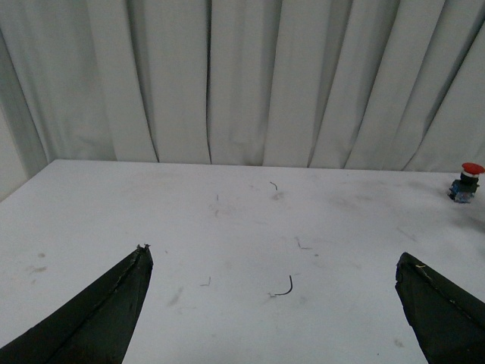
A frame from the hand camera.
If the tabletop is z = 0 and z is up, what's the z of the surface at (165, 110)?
13.3 cm

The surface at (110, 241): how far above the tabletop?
0.0 cm

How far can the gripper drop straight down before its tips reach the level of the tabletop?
25.3 cm

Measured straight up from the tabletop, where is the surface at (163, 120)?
11.2 cm

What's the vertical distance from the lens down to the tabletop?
32.3 cm

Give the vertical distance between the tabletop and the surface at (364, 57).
25.0 cm

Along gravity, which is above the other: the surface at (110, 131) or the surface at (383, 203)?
the surface at (110, 131)

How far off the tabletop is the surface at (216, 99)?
16.0 cm

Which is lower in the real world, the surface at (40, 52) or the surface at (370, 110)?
the surface at (370, 110)

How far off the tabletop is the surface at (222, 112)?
13.3 cm

